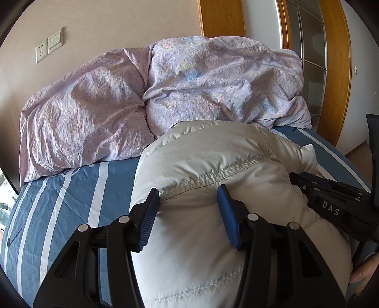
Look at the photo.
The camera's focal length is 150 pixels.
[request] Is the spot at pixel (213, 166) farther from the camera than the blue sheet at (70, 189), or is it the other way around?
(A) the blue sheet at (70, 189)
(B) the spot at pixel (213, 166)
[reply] (A) the blue sheet at (70, 189)
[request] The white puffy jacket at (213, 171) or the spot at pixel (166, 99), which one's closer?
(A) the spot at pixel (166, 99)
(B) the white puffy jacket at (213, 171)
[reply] (B) the white puffy jacket at (213, 171)
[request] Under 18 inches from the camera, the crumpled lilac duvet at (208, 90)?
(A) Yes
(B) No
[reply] (A) Yes
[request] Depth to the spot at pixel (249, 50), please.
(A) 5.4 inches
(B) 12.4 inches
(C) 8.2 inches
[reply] (B) 12.4 inches
